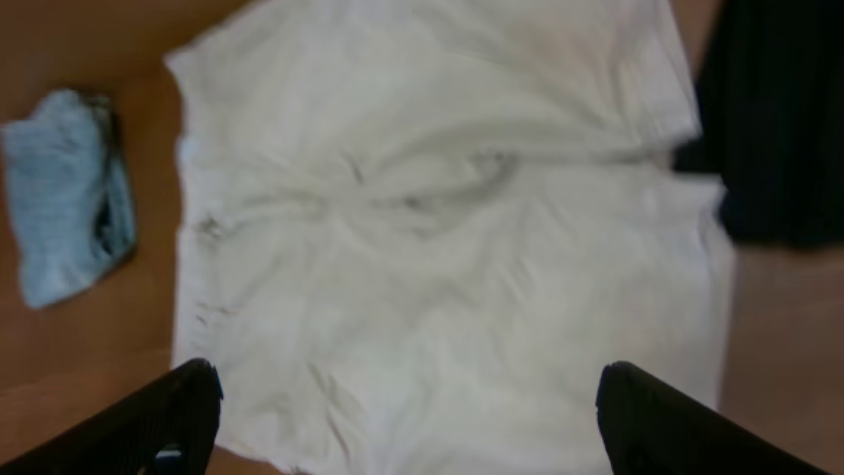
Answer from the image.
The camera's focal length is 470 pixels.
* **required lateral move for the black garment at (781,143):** right
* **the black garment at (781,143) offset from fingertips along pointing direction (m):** 0.204
